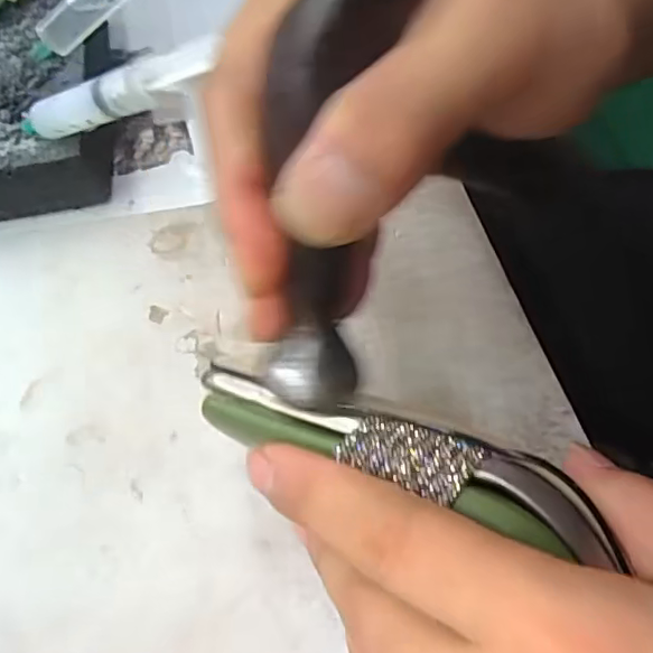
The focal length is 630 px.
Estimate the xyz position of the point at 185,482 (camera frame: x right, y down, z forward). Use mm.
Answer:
(-53, 60, 252)

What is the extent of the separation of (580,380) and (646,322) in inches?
2.75

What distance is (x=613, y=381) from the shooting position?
0.490 meters

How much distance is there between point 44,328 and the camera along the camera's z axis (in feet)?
0.930

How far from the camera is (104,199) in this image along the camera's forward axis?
31.0 cm

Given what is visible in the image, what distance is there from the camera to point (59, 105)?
0.271m

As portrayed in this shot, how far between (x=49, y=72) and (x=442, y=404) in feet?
0.791

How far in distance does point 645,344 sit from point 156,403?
1.283 ft

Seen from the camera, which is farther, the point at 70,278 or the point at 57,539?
the point at 70,278

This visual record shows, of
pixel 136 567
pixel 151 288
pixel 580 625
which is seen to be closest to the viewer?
pixel 580 625

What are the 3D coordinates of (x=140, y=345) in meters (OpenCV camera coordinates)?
(-0.078, 0.007, 0.278)

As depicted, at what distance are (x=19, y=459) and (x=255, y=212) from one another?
166 mm

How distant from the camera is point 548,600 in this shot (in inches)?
4.85

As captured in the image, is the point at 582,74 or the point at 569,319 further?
the point at 569,319

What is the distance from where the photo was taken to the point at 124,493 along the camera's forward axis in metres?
0.250

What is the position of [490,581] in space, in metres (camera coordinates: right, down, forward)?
(0.034, 0.053, 0.130)

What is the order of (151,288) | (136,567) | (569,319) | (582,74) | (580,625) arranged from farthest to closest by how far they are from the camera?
1. (569,319)
2. (151,288)
3. (136,567)
4. (582,74)
5. (580,625)

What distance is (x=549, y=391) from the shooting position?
255 mm

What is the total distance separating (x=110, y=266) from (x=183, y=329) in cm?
4.9

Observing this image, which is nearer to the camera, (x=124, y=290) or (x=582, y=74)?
(x=582, y=74)

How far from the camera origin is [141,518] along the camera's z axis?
24.6 centimetres

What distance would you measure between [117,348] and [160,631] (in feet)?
0.370

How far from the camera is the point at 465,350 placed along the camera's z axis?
0.875 ft
